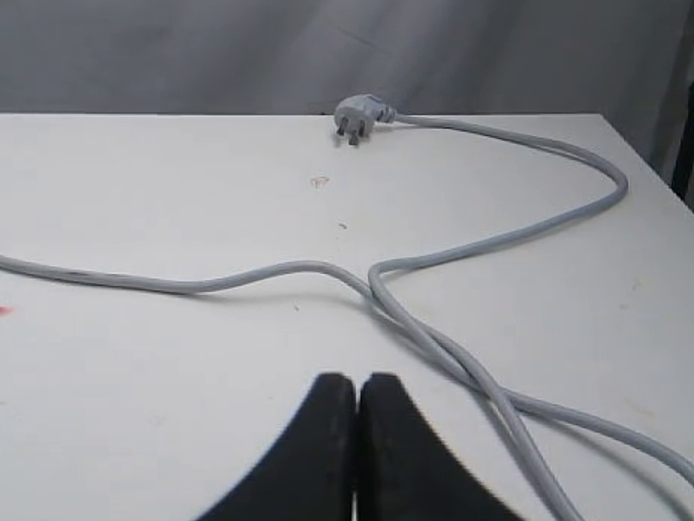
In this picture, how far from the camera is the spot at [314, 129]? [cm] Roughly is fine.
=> about 65 centimeters
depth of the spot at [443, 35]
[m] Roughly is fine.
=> about 0.93 meters
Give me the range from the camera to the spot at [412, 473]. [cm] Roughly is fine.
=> about 8 centimeters
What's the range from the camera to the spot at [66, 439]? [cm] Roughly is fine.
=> about 34 centimeters
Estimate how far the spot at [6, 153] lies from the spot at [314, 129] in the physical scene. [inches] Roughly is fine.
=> about 10 inches
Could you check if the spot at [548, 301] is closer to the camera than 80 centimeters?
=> yes
